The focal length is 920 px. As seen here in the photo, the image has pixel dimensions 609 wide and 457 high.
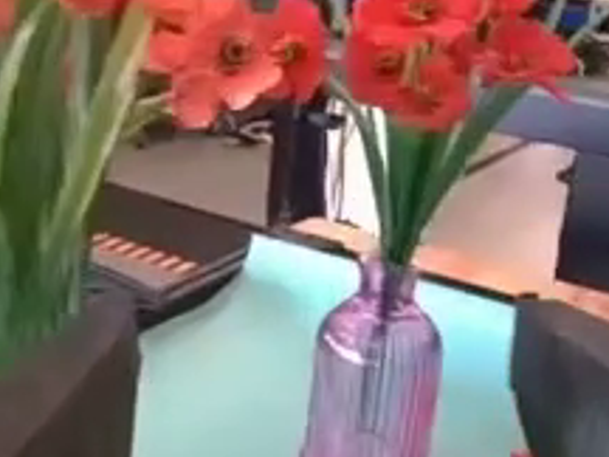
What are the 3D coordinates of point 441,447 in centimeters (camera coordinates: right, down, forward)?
(7.4, 12.0, 51.7)

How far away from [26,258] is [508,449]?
36.3cm

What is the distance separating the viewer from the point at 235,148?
13.965ft

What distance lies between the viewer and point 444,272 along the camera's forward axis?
76.6 centimetres

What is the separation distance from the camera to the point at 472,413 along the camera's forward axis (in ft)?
1.822

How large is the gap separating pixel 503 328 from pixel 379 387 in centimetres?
20.7

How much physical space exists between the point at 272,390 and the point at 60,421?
19.29 inches

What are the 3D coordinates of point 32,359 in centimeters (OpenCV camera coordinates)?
(-2.6, 1.2, 8.6)

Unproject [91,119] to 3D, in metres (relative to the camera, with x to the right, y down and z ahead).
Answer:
(-0.053, -0.027, 0.221)

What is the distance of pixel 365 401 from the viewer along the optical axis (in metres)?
0.430

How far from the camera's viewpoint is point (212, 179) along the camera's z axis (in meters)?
3.766

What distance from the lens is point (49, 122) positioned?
0.717ft

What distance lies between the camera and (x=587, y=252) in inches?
36.72

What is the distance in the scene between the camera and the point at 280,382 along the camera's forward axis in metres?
0.566

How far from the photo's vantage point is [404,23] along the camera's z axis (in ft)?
0.950
